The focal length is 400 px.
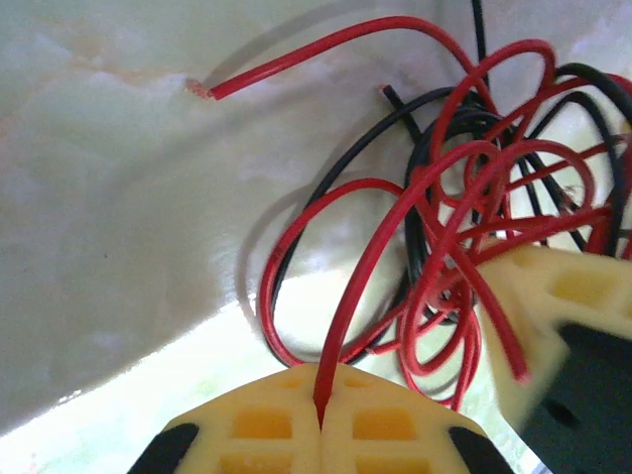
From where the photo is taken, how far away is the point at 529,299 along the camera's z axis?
78 millimetres

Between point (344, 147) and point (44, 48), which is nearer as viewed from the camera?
point (44, 48)

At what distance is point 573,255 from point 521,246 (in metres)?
0.01

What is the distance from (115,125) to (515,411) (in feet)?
0.36

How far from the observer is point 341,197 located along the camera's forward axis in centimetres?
12.9

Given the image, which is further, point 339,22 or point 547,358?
point 339,22

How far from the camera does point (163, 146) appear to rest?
0.318ft

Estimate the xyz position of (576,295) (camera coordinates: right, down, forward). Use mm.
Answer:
(54, 12, 81)

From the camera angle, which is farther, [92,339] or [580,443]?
[92,339]

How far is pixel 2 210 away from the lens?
0.268 feet

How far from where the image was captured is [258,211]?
4.49 inches

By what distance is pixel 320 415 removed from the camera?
2.67 inches

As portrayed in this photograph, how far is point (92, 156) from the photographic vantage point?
89mm

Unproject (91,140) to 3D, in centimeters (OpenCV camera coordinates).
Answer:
(-5.0, -2.2, 8.8)

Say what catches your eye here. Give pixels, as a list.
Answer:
- black cable [347, 160]
- red cable [397, 212]

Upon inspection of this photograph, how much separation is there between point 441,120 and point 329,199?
47mm

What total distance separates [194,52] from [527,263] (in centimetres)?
9.3

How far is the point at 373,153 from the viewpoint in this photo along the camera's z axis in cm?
13.3
